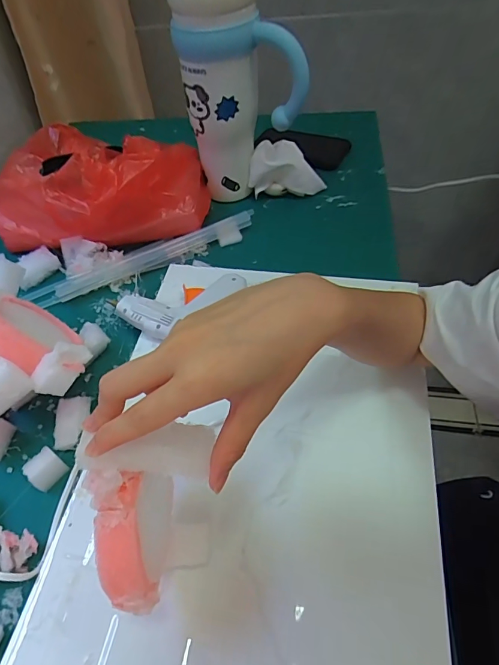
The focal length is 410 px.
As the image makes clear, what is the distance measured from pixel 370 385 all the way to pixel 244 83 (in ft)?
1.243

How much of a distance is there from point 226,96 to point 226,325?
1.341ft

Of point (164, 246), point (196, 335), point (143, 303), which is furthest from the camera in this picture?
point (164, 246)

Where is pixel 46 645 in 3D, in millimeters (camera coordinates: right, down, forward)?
(-144, 221, 267)

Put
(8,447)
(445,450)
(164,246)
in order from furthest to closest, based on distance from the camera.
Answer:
(445,450), (164,246), (8,447)

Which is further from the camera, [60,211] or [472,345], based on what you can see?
[60,211]

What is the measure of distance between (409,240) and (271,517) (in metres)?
1.068

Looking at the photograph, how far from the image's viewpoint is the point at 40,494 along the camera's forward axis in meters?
0.344

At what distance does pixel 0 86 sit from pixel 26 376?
0.706m

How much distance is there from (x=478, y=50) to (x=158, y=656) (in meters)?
1.260

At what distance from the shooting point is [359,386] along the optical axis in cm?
39.6

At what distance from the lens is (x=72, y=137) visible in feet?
1.868

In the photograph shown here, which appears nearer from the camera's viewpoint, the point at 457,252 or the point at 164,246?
the point at 164,246

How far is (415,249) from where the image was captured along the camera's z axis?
1252 mm

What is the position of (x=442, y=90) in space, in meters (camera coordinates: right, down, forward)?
(0.482, -0.605, 1.106)

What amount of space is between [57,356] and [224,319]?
199 millimetres

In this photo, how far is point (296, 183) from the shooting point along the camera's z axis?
0.599 metres

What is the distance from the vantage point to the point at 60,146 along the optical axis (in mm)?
557

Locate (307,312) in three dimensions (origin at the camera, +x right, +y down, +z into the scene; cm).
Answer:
(2.8, -0.9, 20.5)

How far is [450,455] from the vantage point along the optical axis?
1.111m

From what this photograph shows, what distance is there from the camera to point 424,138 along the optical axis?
1.255m

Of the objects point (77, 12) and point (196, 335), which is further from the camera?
point (77, 12)

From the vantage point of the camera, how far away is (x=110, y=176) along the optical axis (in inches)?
18.10
